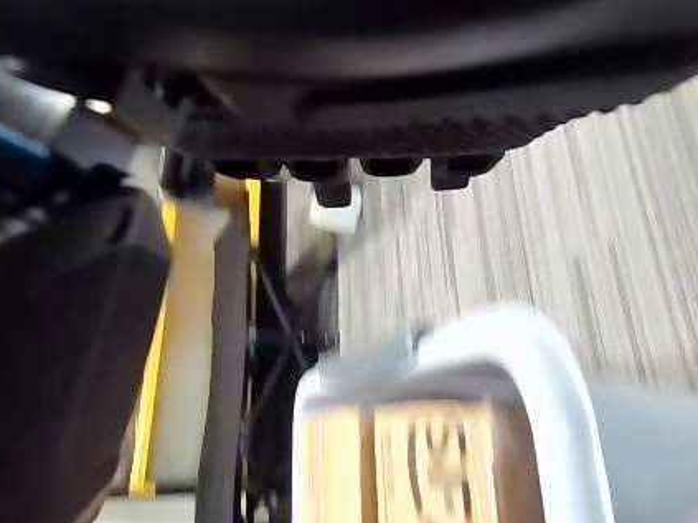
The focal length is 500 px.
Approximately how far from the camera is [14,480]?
0.224ft

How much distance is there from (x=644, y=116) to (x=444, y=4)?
3.056 feet

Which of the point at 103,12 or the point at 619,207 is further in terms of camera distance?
the point at 619,207

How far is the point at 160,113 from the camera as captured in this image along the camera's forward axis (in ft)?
0.213

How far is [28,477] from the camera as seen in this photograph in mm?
70

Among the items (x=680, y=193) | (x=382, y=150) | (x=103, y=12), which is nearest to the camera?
(x=103, y=12)

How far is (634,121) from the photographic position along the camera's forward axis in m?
0.850

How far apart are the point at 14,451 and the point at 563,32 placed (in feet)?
0.284

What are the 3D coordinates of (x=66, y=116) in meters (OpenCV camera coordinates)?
(-0.036, -0.019, 0.062)

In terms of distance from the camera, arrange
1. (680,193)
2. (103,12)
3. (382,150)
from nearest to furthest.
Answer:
(103,12), (382,150), (680,193)

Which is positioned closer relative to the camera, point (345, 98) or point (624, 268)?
point (345, 98)

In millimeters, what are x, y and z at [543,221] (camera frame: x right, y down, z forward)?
(376, -76, 999)

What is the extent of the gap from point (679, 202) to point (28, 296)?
88.5 cm

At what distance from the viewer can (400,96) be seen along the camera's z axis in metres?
0.062

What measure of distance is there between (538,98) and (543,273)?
38.78 inches

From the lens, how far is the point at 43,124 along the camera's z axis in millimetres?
61

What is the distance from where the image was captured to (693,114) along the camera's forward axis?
2.503ft

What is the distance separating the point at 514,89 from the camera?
6.2 cm

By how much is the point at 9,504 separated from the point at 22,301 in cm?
3.3

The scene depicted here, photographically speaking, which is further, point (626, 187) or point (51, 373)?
point (626, 187)

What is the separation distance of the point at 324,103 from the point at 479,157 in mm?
44

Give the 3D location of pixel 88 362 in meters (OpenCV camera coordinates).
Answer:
(-0.040, 0.015, 0.073)

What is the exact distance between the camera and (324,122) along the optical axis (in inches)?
2.69
